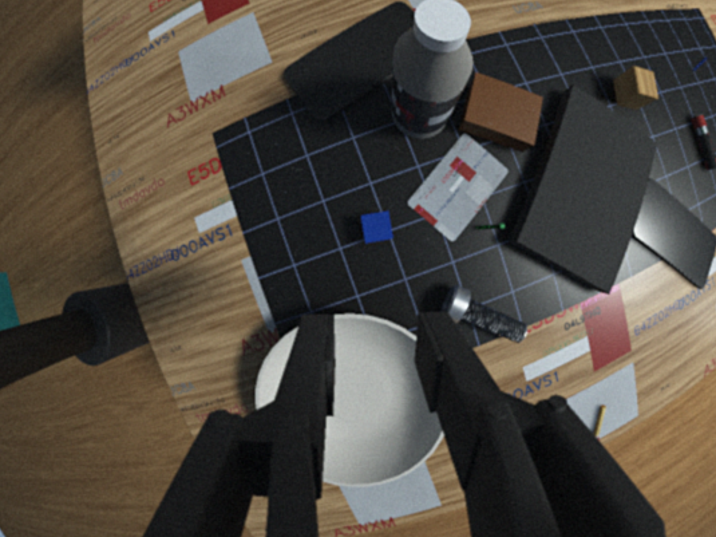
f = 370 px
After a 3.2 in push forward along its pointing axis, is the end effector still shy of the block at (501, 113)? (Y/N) Y.
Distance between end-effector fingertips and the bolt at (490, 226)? 8.8 in from the fingertips.
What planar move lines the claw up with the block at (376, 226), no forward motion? 0.6 in right and 0.0 in up, roughly.
